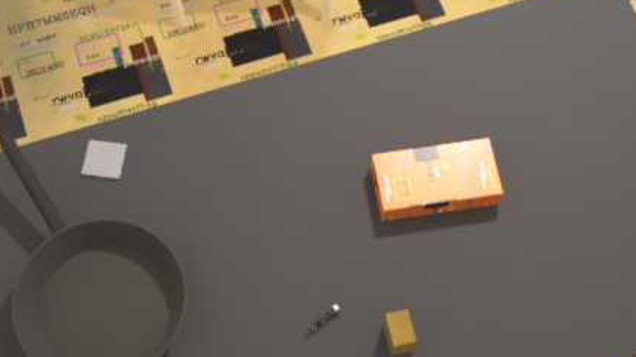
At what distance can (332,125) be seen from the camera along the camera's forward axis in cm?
150.6

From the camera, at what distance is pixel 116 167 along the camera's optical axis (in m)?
1.468

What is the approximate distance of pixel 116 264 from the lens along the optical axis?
55.25 inches

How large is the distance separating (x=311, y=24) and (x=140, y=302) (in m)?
1.323

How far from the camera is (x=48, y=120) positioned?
7.949 feet

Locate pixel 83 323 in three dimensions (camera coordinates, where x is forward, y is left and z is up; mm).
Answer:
(1367, 331, -204)

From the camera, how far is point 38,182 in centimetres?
140.1

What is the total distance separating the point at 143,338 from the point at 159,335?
0.023 meters

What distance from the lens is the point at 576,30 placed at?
158.3 centimetres

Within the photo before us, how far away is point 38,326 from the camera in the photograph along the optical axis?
1360 millimetres

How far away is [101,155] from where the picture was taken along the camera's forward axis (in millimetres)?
1476

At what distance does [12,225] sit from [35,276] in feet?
0.339

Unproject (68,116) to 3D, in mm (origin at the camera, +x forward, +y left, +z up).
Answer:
(2429, 620, 154)

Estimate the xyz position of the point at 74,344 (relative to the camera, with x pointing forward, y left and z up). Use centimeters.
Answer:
(135.4, 34.1, -23.2)

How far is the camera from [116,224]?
139.1 cm
